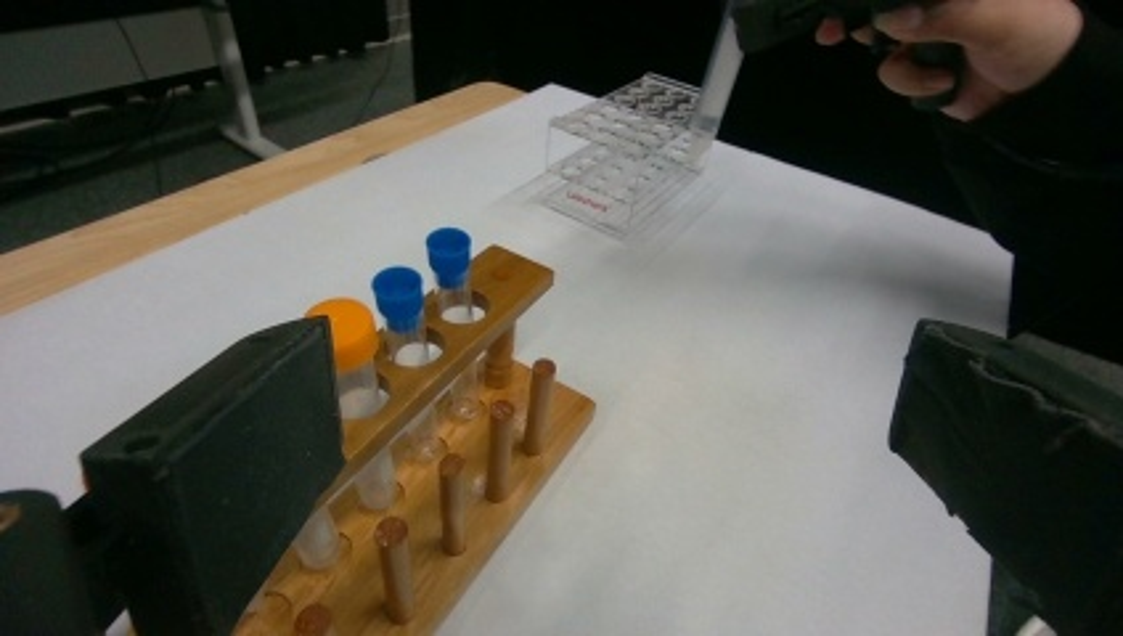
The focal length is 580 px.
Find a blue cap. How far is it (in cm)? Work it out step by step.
Position in the image: (451, 242)
Endpoints: (448, 229), (448, 287)
Span in pixels = 287 - 229 = 58 px
Real span: about 2.2 cm
Depth = focal length * real span / span in pixels = 580 * 2.2 / 58 = 22.0 cm
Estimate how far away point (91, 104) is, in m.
1.753
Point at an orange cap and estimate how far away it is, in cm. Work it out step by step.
Position in the image: (348, 314)
Endpoints: (331, 301), (368, 362)
Span in pixels = sqrt((368 - 331)^2 + (362 - 301)^2) = 71 px
Real span: about 2.1 cm
Depth = focal length * real span / span in pixels = 580 * 2.1 / 71 = 17.2 cm
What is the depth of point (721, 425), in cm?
31.7
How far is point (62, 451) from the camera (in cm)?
26.4
